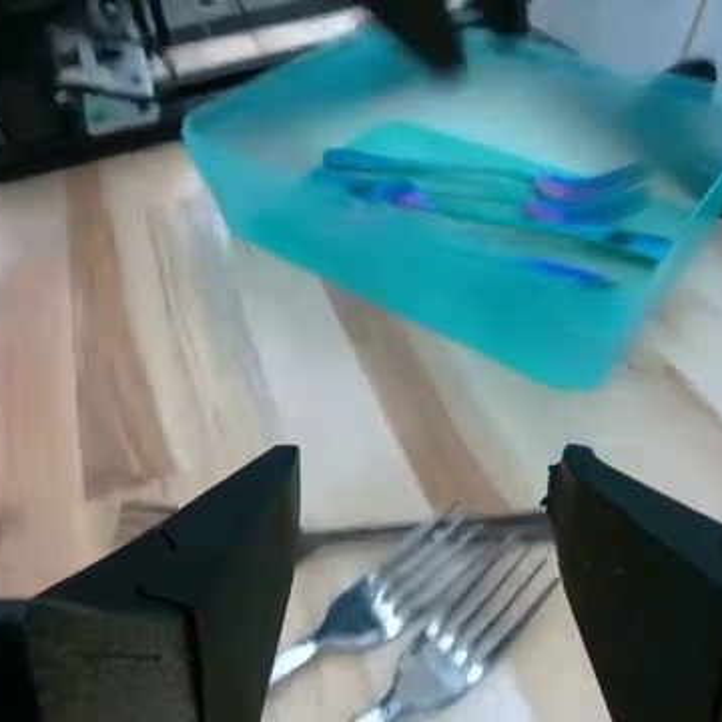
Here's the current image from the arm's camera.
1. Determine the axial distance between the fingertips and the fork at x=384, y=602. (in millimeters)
93
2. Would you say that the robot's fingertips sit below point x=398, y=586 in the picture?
no
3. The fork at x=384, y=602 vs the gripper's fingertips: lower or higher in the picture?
lower
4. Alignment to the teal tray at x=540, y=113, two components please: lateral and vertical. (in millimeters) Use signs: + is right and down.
(104, -60)
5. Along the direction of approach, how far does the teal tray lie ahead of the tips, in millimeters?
352
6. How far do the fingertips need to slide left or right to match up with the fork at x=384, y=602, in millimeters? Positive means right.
-3
